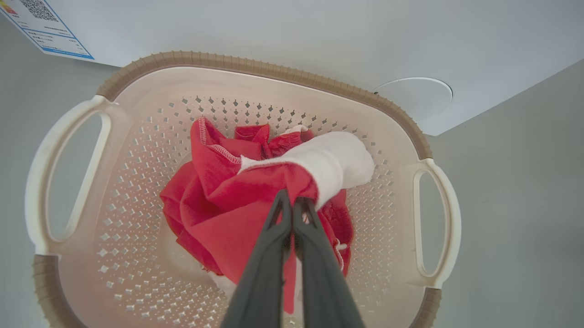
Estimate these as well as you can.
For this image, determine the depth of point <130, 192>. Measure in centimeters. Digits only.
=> 19.0
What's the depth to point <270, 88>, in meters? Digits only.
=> 0.200
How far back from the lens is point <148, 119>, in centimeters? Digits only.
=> 18.9
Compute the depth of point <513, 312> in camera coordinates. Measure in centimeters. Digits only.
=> 29.4
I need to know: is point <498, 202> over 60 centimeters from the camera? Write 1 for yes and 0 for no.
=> 0
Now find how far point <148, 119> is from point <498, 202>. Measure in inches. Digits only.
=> 19.3
